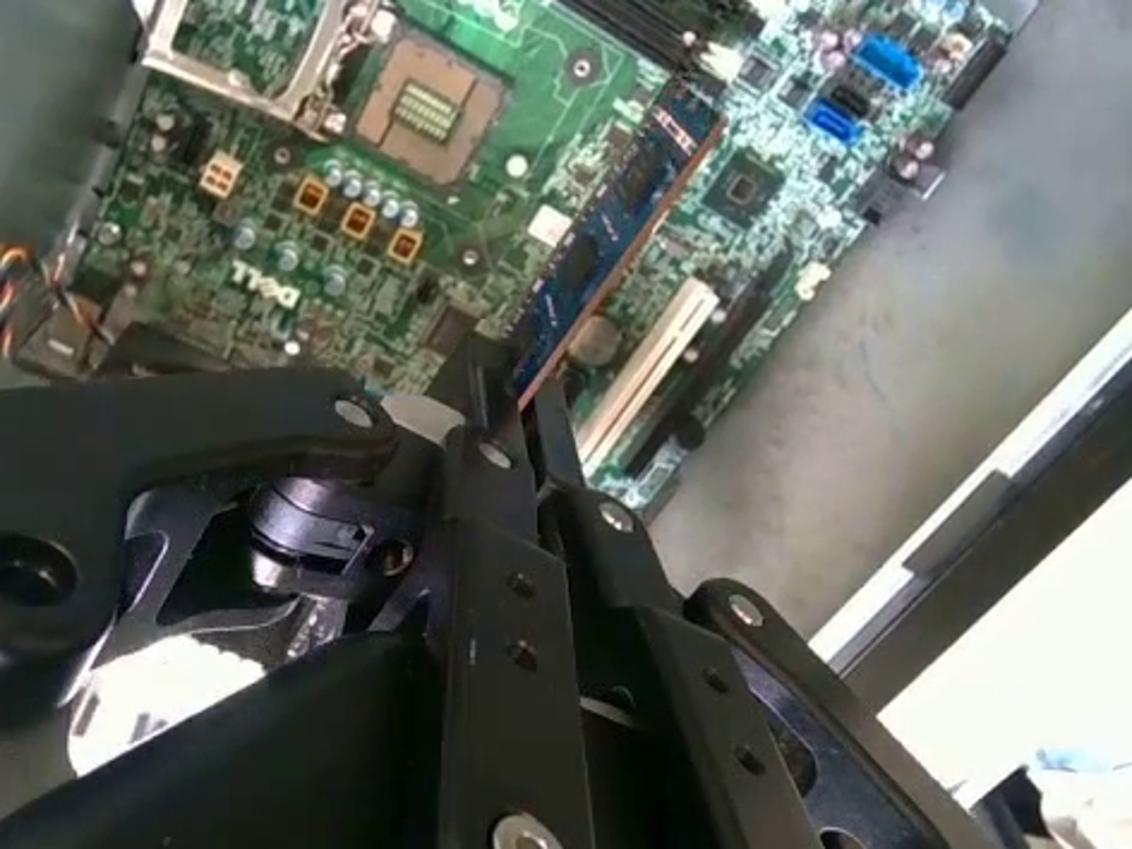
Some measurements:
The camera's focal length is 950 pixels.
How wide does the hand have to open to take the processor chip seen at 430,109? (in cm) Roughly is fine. Around 4 centimetres
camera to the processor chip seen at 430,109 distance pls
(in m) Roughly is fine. Around 0.32 metres
